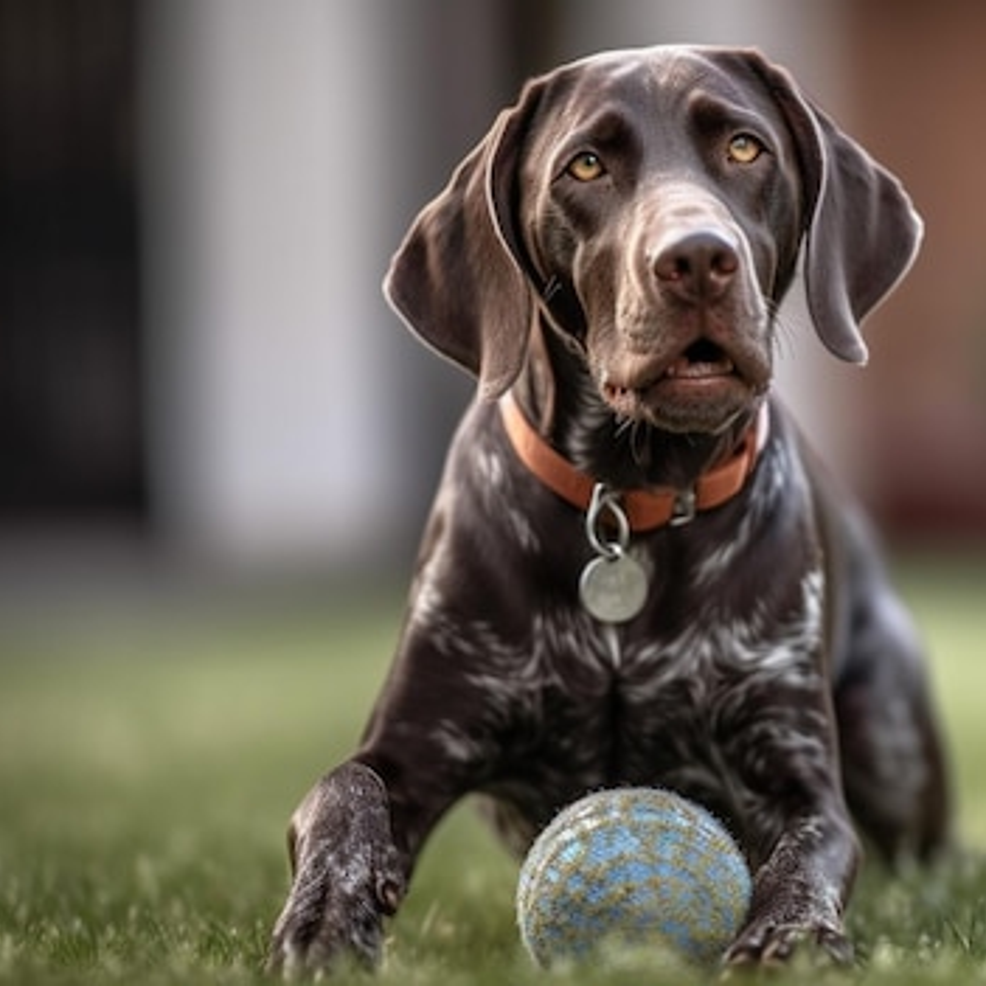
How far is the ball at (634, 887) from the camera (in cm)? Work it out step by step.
Endpoints: (516, 885), (752, 885)
Actual size: about 32.0 cm
Apparent size = 752 - 516 = 236 px
Focal length: about 2300 px
Depth = focal length * actual size / apparent size = 2300 * 32.0 / 236 = 311.9 cm
